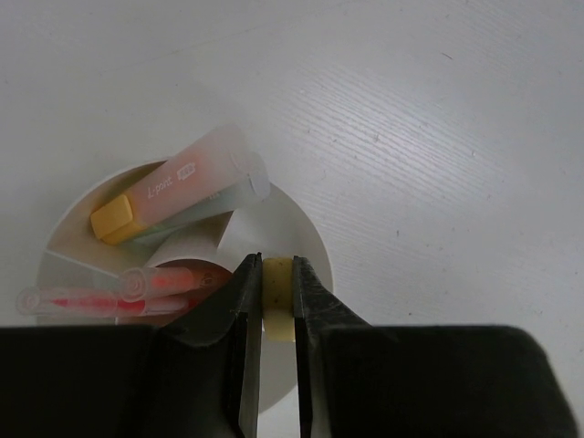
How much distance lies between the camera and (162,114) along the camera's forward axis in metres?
0.247

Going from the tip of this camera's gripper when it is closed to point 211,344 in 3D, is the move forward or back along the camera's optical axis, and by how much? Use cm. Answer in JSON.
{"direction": "back", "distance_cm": 9.4}

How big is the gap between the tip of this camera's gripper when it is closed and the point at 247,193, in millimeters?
34

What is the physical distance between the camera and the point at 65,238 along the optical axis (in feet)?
0.560

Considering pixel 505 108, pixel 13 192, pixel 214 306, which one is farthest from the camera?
pixel 505 108

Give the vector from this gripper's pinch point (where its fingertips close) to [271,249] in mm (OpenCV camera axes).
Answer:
(-10, 1, 93)

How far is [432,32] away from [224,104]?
0.170m

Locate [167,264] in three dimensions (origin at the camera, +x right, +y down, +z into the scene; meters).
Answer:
(-0.057, 0.018, 0.159)

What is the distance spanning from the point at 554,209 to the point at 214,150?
32.1 cm

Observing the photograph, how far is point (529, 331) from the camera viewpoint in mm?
334

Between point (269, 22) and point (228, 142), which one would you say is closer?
point (228, 142)

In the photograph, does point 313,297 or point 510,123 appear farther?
point 510,123

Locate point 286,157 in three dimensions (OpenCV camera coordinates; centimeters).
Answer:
(-0.6, -5.0, 26.7)

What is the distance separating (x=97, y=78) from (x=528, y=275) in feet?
1.266

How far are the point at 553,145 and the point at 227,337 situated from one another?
1.158ft

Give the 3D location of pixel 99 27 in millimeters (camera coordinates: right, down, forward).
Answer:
(-128, -129, 232)

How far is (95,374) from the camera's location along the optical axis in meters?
0.031

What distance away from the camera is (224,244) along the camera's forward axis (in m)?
0.174

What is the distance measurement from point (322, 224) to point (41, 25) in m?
0.230

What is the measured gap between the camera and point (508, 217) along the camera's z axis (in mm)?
312

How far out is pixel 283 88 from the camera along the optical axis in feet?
0.852

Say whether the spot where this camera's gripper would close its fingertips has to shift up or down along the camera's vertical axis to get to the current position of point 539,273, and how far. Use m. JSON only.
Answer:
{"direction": "down", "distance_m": 0.029}

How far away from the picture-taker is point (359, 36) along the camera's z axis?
0.264 meters

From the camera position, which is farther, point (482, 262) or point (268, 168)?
point (482, 262)

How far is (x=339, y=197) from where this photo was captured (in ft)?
0.918

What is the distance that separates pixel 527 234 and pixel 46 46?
400 millimetres

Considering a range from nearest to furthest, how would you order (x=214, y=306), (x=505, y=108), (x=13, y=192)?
1. (x=214, y=306)
2. (x=13, y=192)
3. (x=505, y=108)
